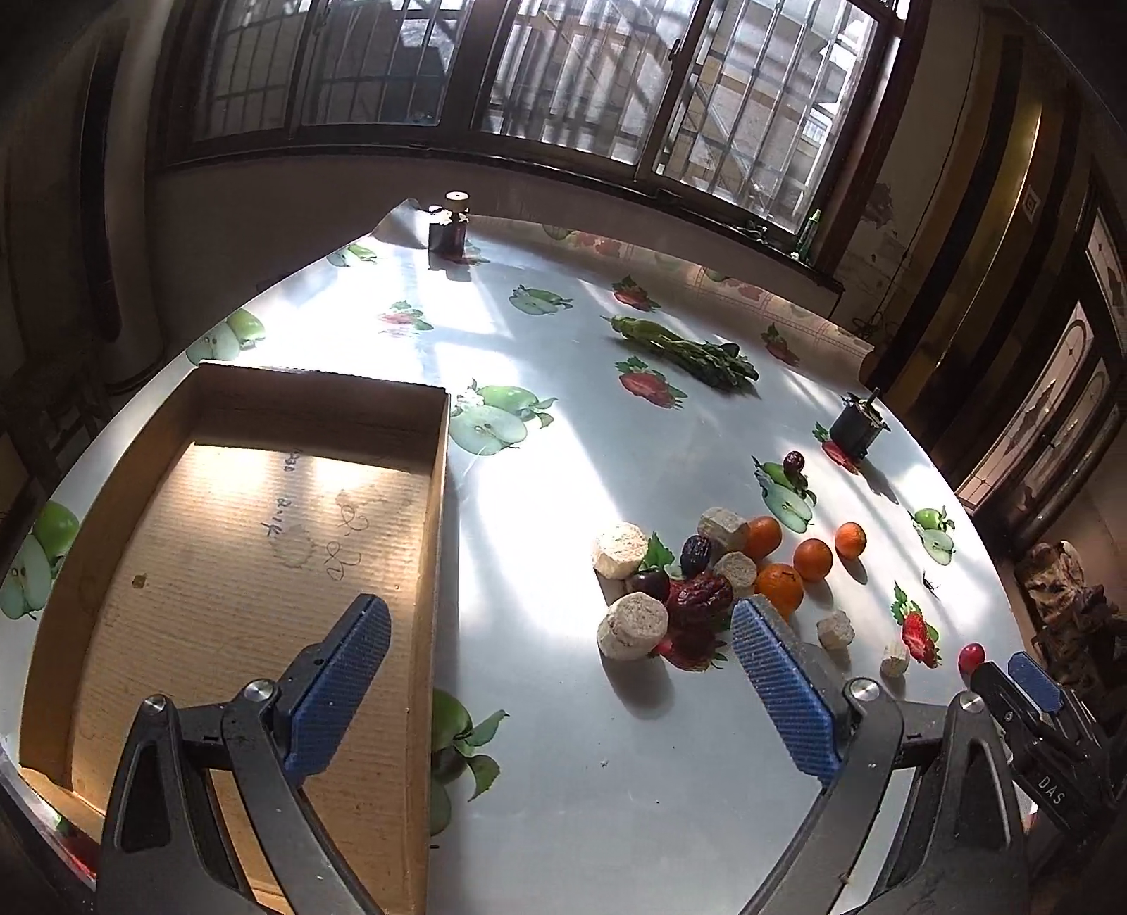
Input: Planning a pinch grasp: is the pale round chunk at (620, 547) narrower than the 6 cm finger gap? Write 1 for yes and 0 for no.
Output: 1
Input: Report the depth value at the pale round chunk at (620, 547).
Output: 24.0 cm
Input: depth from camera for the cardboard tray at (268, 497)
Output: 21.5 cm
